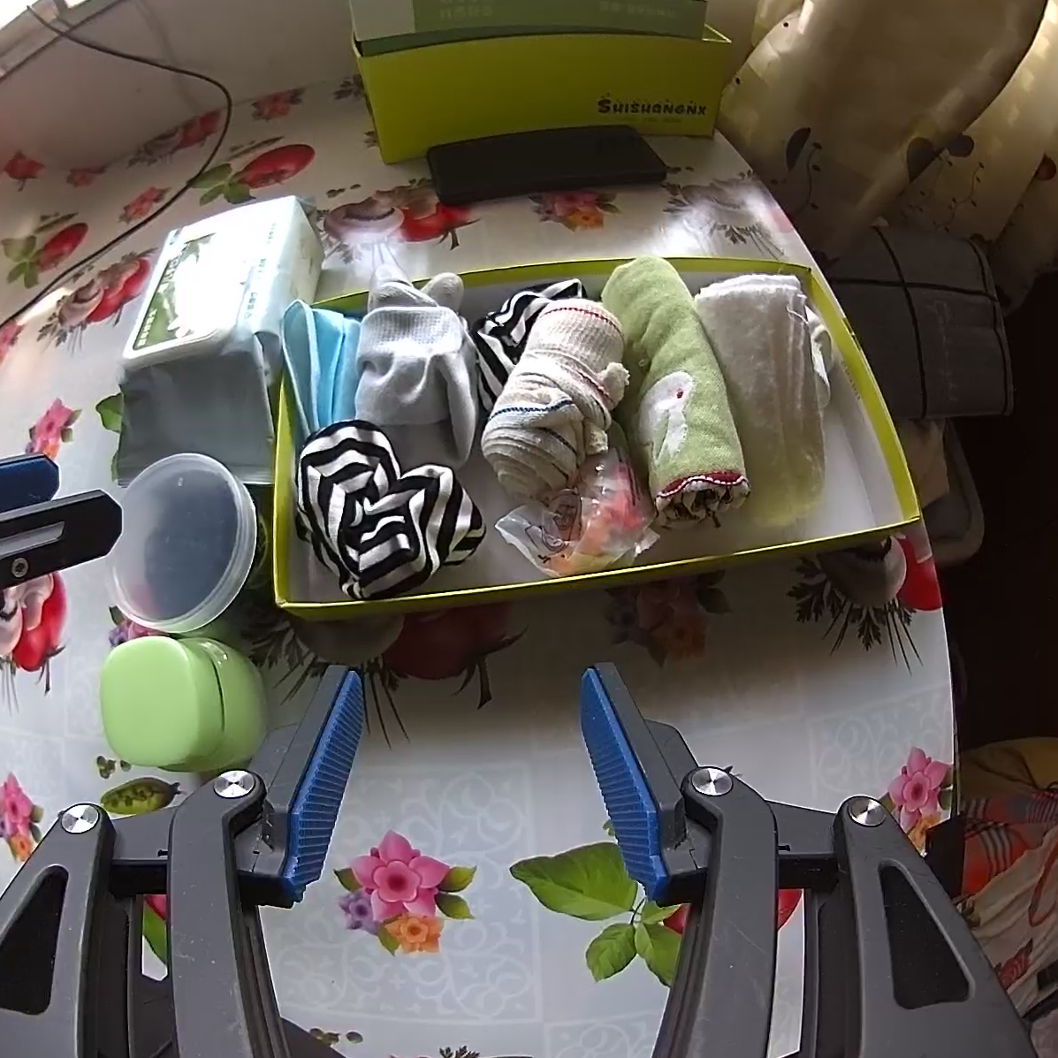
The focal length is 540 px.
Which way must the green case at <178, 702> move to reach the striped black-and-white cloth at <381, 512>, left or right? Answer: right
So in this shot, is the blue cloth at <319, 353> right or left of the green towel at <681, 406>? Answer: left
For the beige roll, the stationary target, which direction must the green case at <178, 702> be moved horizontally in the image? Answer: right
